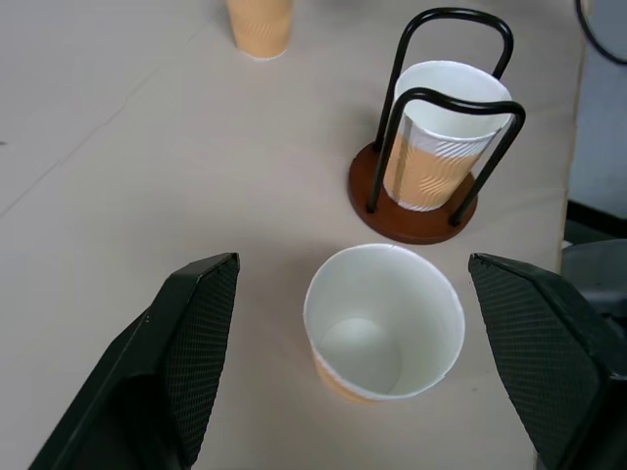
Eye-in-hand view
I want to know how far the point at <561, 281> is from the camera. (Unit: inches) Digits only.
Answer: 3.0
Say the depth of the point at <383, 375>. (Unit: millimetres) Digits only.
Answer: 240
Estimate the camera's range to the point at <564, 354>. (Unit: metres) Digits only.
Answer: 0.066
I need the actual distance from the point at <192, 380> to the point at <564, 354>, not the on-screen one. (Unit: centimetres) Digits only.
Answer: 6.6
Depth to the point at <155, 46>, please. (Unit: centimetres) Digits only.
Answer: 40.3
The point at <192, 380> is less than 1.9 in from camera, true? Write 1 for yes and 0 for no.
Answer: 0
